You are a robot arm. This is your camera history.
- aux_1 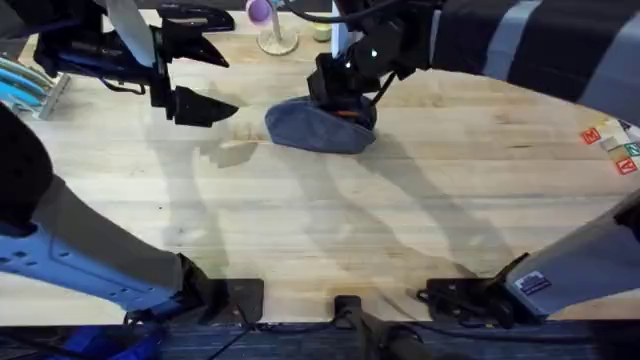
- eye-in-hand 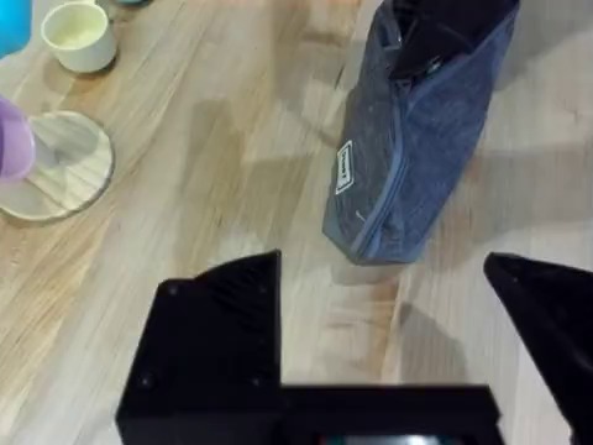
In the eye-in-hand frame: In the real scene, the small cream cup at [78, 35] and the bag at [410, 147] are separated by 315 millimetres, point to point.
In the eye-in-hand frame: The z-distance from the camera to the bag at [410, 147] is 290 millimetres.
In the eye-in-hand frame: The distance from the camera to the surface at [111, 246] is 343 millimetres.
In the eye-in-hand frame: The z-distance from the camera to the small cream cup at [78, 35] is 401 millimetres.
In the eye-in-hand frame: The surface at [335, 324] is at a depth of 326 millimetres.
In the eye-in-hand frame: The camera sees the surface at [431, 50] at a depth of 260 millimetres.
